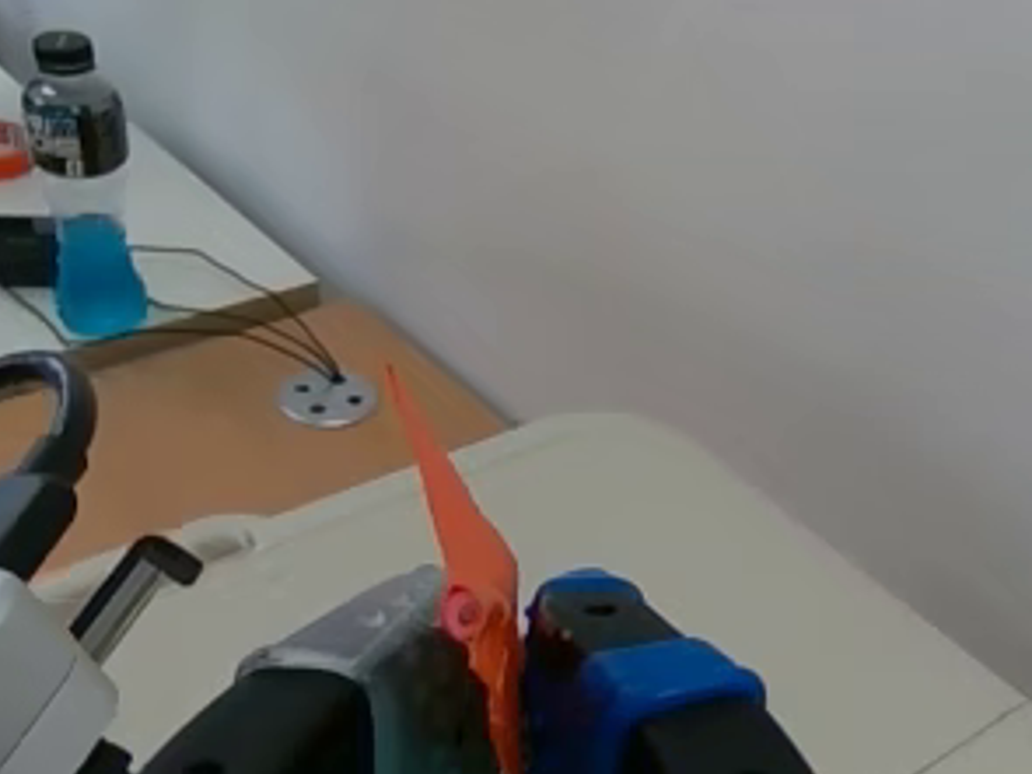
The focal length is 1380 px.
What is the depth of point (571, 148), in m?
0.880
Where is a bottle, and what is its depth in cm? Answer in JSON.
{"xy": [75, 110], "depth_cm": 93.6}
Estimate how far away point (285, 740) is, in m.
0.094
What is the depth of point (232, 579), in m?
0.573
